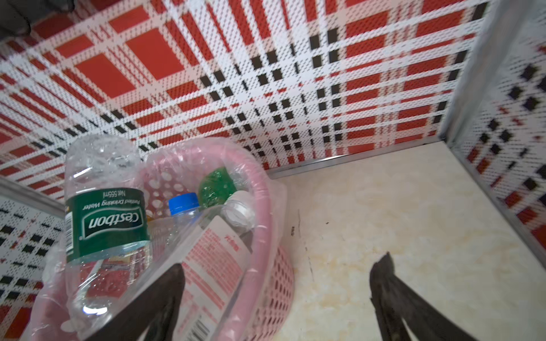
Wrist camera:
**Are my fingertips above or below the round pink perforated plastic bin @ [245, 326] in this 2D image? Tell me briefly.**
In the 2D image, the fingertips are above the round pink perforated plastic bin @ [245, 326].

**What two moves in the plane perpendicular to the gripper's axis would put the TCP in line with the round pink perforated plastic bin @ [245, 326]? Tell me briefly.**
Move 2.2 cm to the left and 6.8 cm down.

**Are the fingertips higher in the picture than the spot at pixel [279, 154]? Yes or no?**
No.

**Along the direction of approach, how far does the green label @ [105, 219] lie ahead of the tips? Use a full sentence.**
Looking down the gripper's axis, the fingertips are behind the green label @ [105, 219] by 7.3 cm.

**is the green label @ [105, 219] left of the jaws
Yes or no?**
yes

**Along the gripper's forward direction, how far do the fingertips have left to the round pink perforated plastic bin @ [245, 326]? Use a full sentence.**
Moving straight along its axis, the tool tip reaches the level of the round pink perforated plastic bin @ [245, 326] after 1.3 cm.

